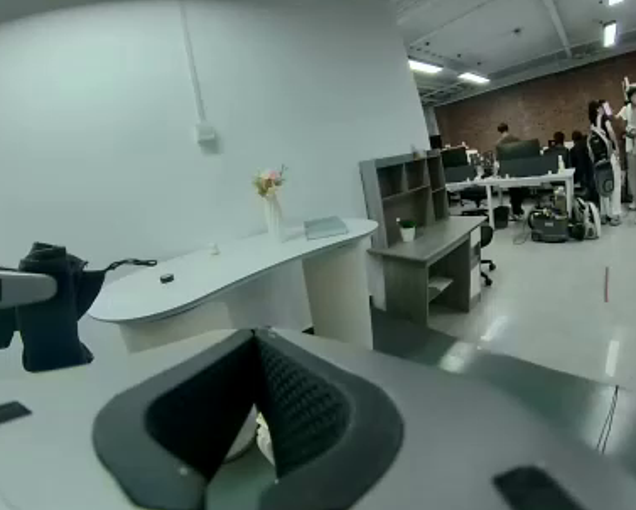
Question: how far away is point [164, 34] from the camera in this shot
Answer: ~841 mm

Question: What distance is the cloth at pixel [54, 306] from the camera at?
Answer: ~161 mm

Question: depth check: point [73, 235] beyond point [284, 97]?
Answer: no

